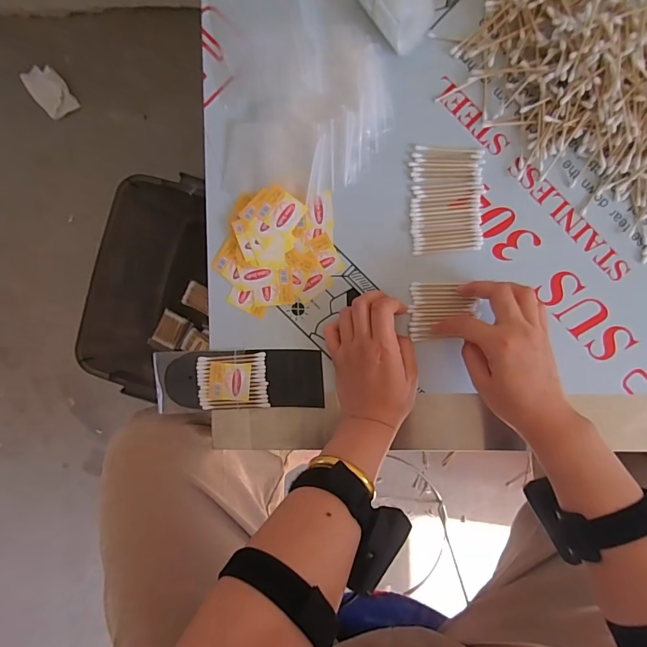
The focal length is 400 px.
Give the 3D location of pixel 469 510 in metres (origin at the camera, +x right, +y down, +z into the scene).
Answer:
(0.333, 0.424, 0.862)

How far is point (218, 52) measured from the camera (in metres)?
0.435

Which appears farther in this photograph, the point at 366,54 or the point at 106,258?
the point at 106,258

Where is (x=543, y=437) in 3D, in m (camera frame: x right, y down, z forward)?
(0.184, 0.095, 0.310)

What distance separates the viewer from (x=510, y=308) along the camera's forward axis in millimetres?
337

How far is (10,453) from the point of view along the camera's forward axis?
38.79 inches

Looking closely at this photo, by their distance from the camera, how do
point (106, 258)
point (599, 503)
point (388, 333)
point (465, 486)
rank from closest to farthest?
point (599, 503), point (388, 333), point (106, 258), point (465, 486)

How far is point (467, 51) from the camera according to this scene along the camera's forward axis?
39.6 cm

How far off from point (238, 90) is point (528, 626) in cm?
62.8

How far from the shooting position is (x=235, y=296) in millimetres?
435

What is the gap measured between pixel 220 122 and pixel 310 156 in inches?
4.05

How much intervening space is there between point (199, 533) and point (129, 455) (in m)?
0.105

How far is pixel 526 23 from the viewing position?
0.376 m

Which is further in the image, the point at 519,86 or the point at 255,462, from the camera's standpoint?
the point at 255,462

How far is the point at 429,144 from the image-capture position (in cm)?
41.1

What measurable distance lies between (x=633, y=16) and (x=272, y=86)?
13.54 inches

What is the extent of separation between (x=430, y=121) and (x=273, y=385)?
324 millimetres

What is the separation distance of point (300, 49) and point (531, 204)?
0.282 m

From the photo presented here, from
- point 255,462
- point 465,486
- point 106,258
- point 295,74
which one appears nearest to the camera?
point 295,74

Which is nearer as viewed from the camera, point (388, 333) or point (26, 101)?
point (388, 333)

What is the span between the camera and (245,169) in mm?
427

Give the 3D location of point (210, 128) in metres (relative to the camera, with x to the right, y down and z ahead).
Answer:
(-0.114, -0.203, 0.434)

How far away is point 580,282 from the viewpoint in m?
0.391
